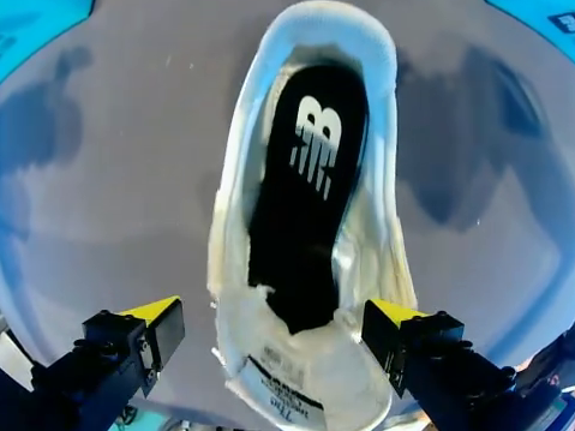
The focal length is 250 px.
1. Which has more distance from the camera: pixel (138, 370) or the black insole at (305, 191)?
the black insole at (305, 191)
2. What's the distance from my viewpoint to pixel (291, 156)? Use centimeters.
about 15.0 centimeters
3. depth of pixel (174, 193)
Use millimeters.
about 196 millimeters
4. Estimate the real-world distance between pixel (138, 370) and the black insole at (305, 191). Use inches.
about 5.1 inches
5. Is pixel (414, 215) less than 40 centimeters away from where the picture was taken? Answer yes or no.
yes
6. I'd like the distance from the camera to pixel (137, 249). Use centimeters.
about 21.3 centimeters
